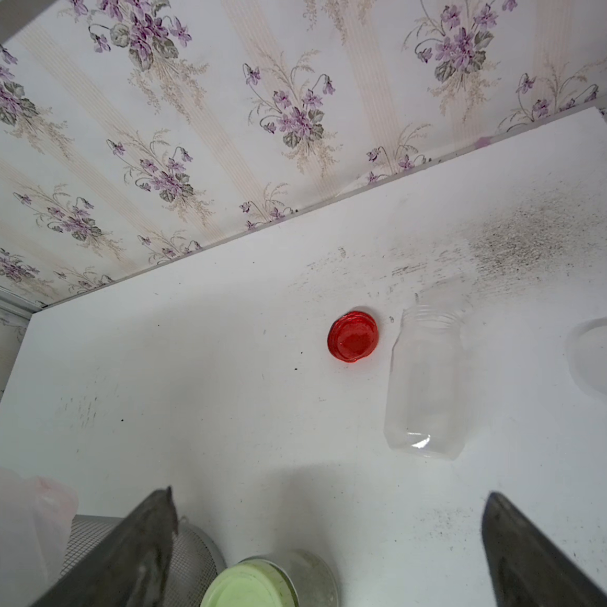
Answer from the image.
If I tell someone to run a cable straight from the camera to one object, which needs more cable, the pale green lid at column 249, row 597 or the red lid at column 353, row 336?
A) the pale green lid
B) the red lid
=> B
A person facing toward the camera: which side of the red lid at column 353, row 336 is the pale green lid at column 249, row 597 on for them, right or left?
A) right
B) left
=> A
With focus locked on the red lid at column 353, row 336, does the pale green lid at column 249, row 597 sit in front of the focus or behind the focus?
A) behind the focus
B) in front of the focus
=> B
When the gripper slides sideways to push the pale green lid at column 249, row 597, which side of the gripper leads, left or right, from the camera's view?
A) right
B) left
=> B
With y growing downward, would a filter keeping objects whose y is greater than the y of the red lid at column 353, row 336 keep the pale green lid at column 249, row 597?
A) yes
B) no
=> A
